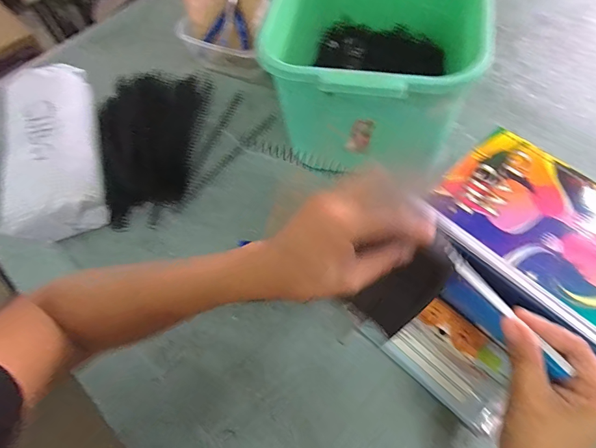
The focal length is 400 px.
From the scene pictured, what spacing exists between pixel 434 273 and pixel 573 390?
110 mm

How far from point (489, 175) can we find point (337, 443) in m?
0.323

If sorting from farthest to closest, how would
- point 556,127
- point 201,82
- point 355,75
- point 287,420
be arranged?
1. point 201,82
2. point 556,127
3. point 287,420
4. point 355,75

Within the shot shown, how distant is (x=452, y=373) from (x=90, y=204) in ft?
1.537

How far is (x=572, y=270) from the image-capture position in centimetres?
36.0

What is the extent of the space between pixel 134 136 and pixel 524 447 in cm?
59.4

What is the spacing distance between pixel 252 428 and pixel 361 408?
0.384 ft

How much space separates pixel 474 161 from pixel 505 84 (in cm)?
26.6

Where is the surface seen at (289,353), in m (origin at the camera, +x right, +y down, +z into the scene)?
(-0.009, 0.146, 0.450)

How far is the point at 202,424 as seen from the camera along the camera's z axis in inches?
16.83

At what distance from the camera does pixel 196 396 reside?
44.2 centimetres

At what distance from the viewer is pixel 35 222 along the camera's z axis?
508 millimetres

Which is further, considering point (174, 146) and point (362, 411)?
point (174, 146)

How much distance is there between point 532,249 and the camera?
373mm

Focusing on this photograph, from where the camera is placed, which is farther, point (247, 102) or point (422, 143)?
point (247, 102)

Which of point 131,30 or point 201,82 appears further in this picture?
point 131,30

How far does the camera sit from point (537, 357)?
24.8 cm

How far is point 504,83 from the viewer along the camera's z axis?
603 millimetres

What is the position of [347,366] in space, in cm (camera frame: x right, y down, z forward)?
(5.5, 15.6, 42.9)

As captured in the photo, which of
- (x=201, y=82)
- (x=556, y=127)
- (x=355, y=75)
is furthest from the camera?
(x=201, y=82)

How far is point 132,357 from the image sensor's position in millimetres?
465

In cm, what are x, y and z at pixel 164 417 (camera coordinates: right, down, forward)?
(-14.3, 20.7, 43.4)

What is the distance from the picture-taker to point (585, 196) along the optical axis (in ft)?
1.287
